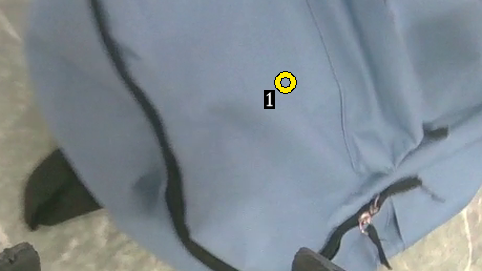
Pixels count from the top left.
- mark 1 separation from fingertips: 16.5 cm
